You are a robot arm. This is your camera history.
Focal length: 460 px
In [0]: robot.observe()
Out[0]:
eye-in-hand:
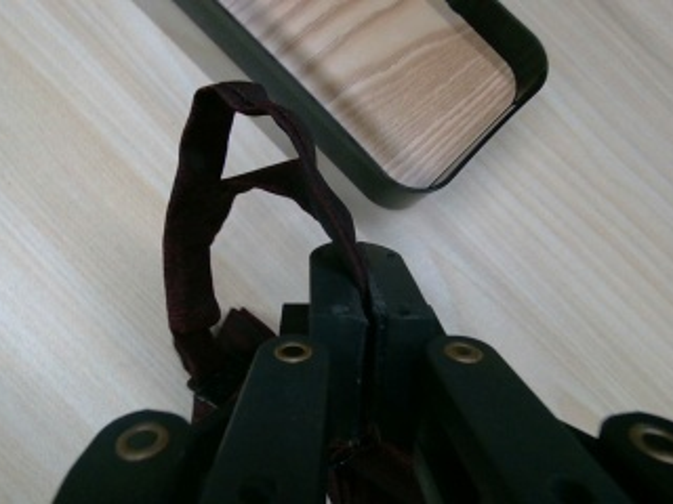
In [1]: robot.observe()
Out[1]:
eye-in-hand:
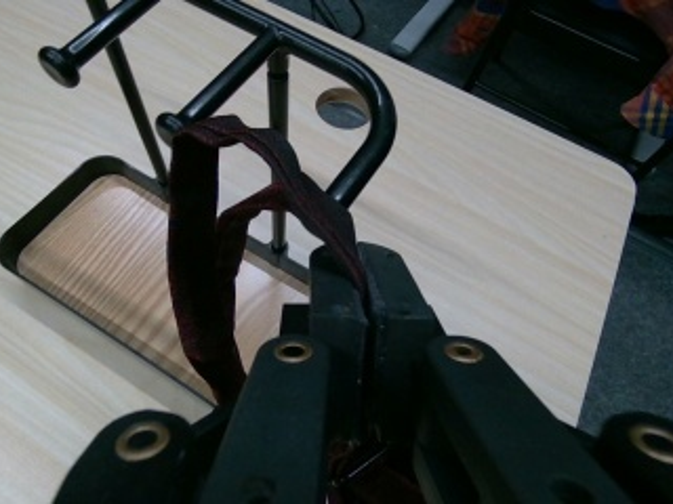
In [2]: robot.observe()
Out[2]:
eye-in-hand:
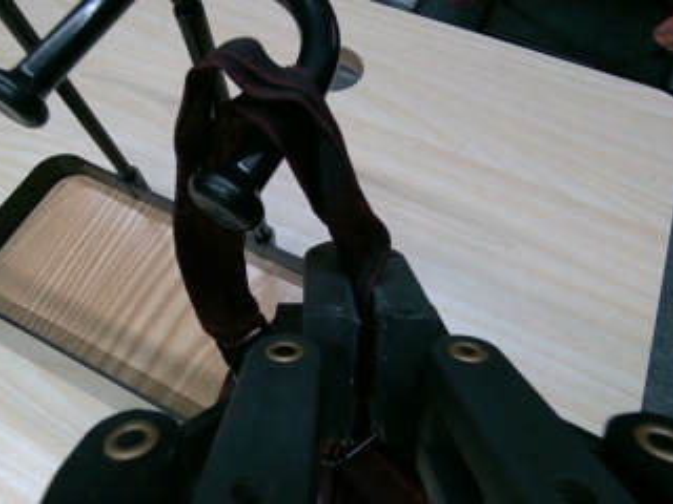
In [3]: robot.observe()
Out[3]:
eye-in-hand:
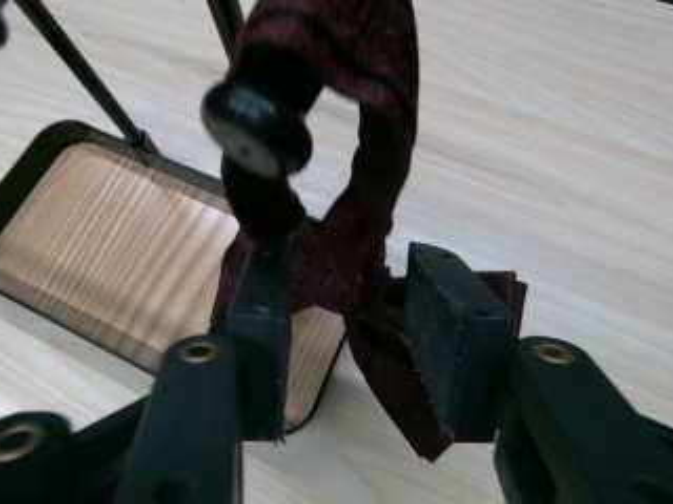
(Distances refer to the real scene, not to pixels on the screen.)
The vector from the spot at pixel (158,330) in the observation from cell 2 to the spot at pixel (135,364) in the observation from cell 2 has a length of 2.1 centimetres.
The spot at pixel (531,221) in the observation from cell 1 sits 35.9 centimetres from the camera.
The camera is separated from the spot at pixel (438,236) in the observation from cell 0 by 21.0 centimetres.
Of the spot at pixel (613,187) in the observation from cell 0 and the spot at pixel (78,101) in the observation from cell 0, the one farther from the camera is the spot at pixel (613,187) in the observation from cell 0.
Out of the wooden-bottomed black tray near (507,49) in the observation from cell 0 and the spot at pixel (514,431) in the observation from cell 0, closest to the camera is the spot at pixel (514,431) in the observation from cell 0.
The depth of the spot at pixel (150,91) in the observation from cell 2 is 32.4 centimetres.
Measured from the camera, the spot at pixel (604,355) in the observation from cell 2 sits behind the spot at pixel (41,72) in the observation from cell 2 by 17.2 centimetres.
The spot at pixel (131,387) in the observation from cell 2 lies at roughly 21.5 centimetres from the camera.
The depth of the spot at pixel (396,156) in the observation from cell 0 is 20.4 centimetres.
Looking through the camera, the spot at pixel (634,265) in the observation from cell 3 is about 23.9 centimetres away.
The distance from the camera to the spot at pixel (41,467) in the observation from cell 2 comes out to 21.9 centimetres.
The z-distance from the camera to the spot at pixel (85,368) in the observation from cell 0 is 17.2 centimetres.
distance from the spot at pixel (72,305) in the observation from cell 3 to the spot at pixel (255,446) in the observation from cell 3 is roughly 11.8 centimetres
